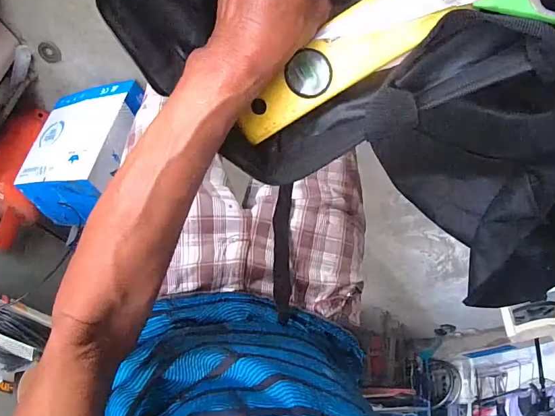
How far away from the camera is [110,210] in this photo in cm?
26.9

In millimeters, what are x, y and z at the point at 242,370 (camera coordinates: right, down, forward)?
(-30, 123, 297)

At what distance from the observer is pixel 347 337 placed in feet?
1.52

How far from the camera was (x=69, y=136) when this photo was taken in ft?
3.71

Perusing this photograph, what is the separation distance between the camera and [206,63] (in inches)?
10.20

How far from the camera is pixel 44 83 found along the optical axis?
1.26 m

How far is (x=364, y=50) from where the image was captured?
0.28 m

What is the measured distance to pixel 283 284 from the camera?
1.480 ft

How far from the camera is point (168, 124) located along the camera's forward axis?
26.3cm

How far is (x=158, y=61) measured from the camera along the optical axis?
0.940 feet
